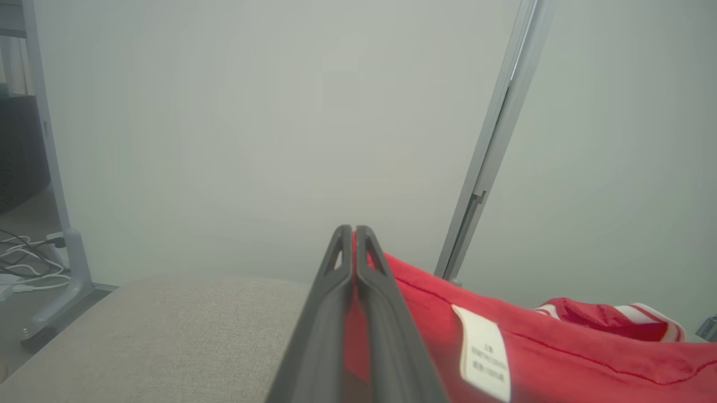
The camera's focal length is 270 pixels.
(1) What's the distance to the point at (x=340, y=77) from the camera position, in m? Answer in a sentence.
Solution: The distance from the camera to the point at (x=340, y=77) is 0.555 m.
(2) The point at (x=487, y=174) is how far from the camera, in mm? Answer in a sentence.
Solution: The depth of the point at (x=487, y=174) is 652 mm.
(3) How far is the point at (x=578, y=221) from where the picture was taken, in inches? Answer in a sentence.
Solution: From where the picture was taken, the point at (x=578, y=221) is about 27.6 in away.
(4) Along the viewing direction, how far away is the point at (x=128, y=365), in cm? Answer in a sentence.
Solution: Looking through the camera, the point at (x=128, y=365) is about 26.3 cm away.
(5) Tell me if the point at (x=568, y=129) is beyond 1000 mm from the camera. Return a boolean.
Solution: False
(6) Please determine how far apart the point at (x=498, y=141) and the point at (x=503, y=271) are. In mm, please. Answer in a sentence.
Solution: The vector from the point at (x=498, y=141) to the point at (x=503, y=271) has a length of 359 mm.
